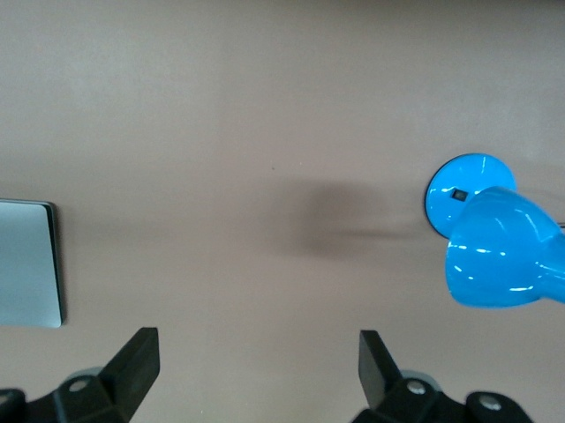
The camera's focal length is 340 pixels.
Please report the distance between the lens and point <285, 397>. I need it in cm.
61.8 cm
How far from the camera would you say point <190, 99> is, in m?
0.485 m
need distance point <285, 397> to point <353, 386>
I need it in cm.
12.5 cm
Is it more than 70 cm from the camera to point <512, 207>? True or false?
false
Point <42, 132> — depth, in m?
0.488 m
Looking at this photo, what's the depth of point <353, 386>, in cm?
61.8 cm
